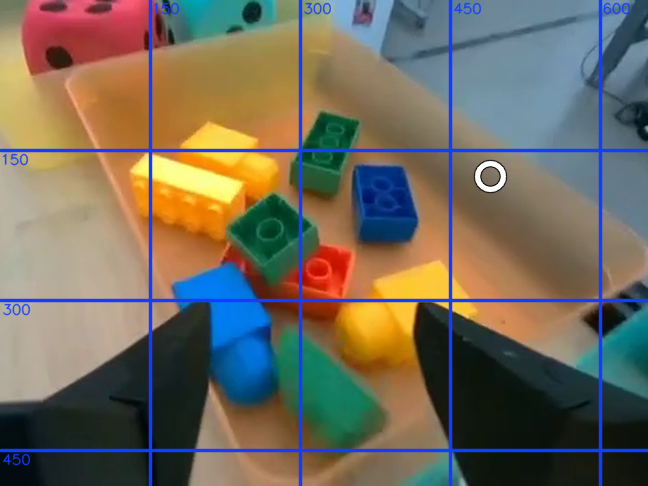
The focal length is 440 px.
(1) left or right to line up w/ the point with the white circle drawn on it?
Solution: Right, judging by the image.
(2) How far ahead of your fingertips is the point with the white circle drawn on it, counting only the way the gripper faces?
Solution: 141 millimetres in the pointing direction.
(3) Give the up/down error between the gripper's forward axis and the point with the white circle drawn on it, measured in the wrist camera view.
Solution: 7 millimetres up in the tool frame.
